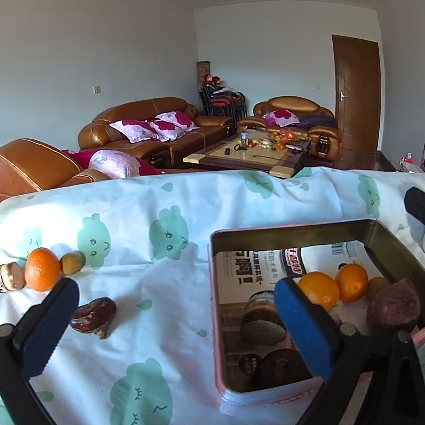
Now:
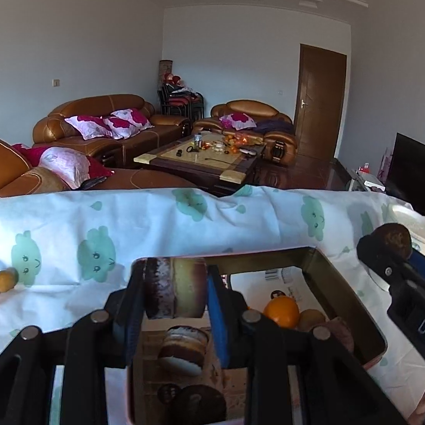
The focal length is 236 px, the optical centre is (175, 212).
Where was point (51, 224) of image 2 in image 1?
[121, 207]
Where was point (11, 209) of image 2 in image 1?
[77, 195]
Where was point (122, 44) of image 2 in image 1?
[157, 48]
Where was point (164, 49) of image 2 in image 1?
[199, 51]
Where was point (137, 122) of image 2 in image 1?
[182, 123]
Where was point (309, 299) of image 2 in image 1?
[373, 270]
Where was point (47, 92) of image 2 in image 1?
[88, 100]
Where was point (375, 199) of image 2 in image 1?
[422, 180]
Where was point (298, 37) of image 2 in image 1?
[328, 28]
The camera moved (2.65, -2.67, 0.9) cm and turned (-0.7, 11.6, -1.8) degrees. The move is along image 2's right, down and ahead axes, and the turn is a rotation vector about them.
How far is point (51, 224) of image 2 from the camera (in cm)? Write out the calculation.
Match in image 1: (121, 207)
Lens distortion: too large to triangulate
Depth ~ 24.4 cm
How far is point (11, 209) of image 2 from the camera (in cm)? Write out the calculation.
Match in image 1: (77, 195)
Lens distortion: too large to triangulate
Depth ~ 24.6 cm
